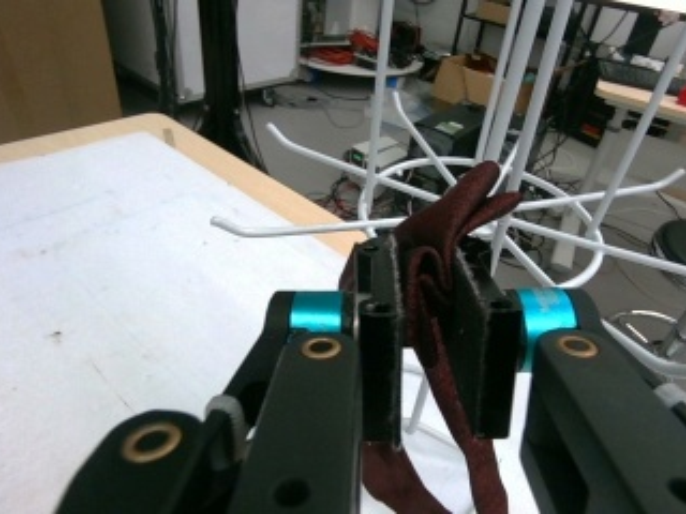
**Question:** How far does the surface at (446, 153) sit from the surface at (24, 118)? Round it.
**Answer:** around 1.6 m

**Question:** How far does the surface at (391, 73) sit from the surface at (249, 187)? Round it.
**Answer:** around 2.5 m

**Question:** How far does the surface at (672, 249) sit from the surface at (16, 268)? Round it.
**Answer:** around 1.1 m

